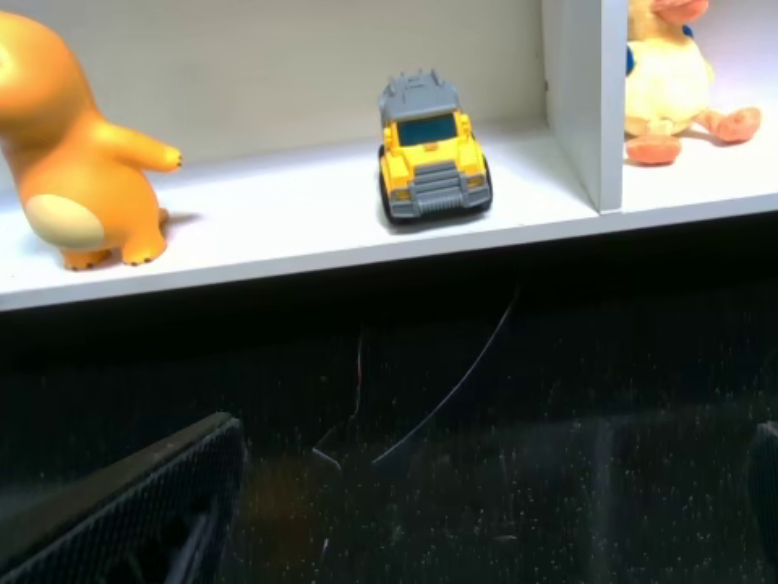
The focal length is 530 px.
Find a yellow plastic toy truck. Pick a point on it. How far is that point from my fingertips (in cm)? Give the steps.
Where the fingertips would meet: pixel (464, 488), depth ≈ 9.6 cm
Yellow plastic toy truck: pixel (436, 179), depth ≈ 28.3 cm
Ahead = object depth − fingertip depth = 28.3 − 9.6 = 18.7 cm
Right of the fingertips ≈ -1.5 cm
Down from the fingertips ≈ -9.7 cm
Total distance = √(ahead² + right² + down²) = √(18.7² + (-1.5)² + (-9.7)²) = 21.1 cm
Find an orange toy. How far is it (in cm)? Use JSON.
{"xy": [80, 159], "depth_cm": 28.2}
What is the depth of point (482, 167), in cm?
28.9
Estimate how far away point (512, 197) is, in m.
0.328
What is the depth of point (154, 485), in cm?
7.7
